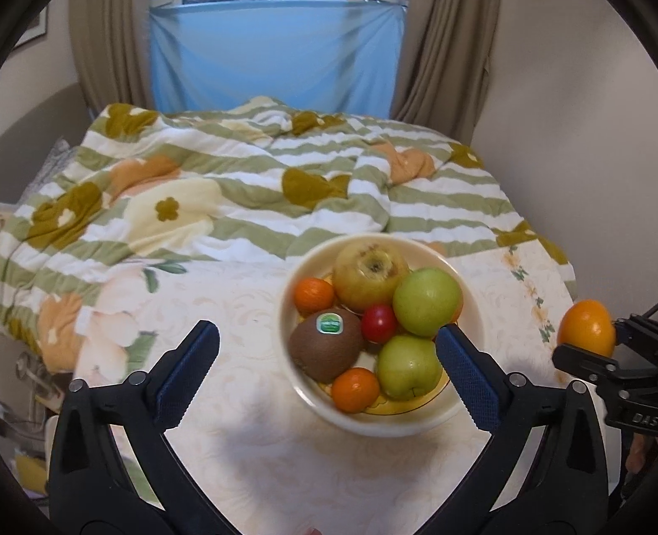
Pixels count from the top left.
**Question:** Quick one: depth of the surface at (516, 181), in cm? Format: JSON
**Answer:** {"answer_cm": 83.7}

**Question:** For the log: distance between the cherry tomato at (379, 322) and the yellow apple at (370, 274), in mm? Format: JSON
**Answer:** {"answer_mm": 41}

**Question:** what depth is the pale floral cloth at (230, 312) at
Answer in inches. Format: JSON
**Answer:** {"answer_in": 9.5}

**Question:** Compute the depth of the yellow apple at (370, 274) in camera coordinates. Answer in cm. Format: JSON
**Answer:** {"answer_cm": 20.9}

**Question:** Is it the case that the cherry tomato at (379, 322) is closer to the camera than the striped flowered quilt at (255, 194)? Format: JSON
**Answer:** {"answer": true}

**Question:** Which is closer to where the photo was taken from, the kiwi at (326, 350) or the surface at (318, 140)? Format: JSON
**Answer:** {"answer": "kiwi at (326, 350)"}

